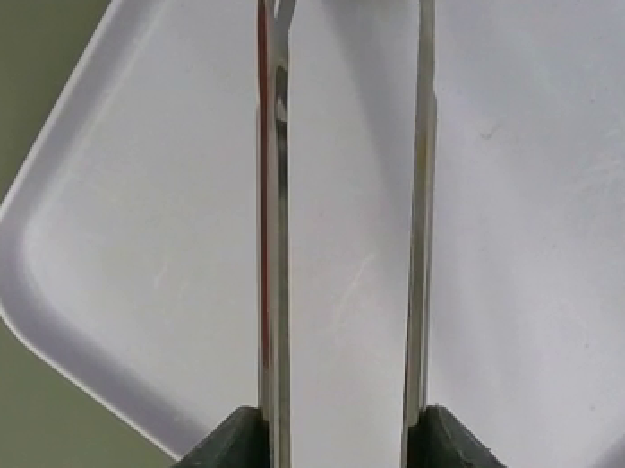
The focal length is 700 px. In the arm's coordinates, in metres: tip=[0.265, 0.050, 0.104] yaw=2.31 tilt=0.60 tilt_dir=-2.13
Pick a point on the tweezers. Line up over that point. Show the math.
Tweezers: pixel (274, 78)
Spot straight below the gripper: (393, 306)
Offset right in the picture ≈ -0.038 m
Offset up in the picture ≈ 0.071 m
Picture right, in the arm's axes = (cos(yaw), sin(yaw)) = (cos(2.31), sin(2.31)) = (-0.674, 0.739)
Picture up, in the arm's axes = (-sin(yaw), cos(yaw)) = (-0.739, -0.674)
Move = offset right * picture right + offset up * picture up = -0.038 * (-0.674, 0.739) + 0.071 * (-0.739, -0.674) = (-0.027, -0.076) m
New position = tip + move = (0.265, 0.050) + (-0.027, -0.076) = (0.238, -0.026) m
Distance to move = sqrt((-0.027)^2 + (-0.076)^2) = 0.081 m
Already lined up (within 0.02 m)? 0.081 >= 0.02, so no
